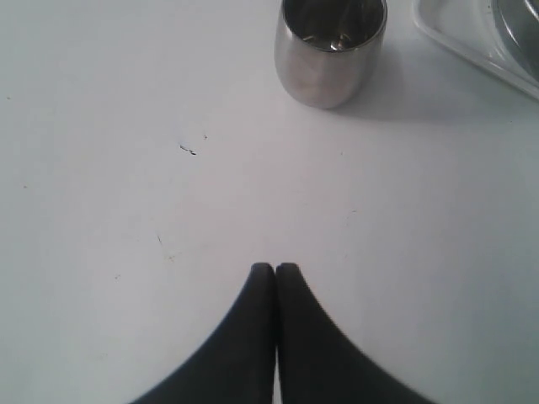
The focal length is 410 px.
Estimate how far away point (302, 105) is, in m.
0.322
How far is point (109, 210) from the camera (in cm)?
28.6
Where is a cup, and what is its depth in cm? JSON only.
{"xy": [328, 41], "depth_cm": 31.8}
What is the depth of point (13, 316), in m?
0.259
